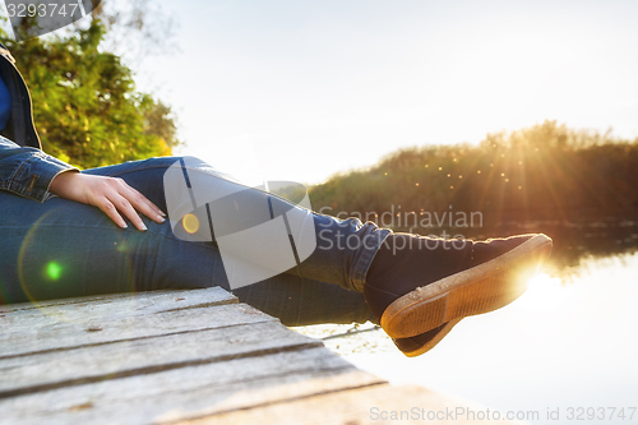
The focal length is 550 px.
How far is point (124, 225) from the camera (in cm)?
77.4
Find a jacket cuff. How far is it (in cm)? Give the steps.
Location: (38, 176)
Opposite edges: (13, 192), (61, 161)
Size in pixels = √((61 − 13)² + (192 − 161)²) = 57 px
Physical size ≈ 8.1 cm
Distance = focal length × physical size / size in pixels = 550 × 8.1 / 57 = 78.2 cm
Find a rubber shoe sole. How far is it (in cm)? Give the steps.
Location: (466, 291)
Opposite edges: (384, 329), (550, 252)
Size in pixels = √((550 − 384)² + (329 − 252)²) = 183 px
Physical size ≈ 26.3 cm
Distance = focal length × physical size / size in pixels = 550 × 26.3 / 183 = 79.0 cm
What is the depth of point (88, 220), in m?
0.778
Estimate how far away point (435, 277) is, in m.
0.790
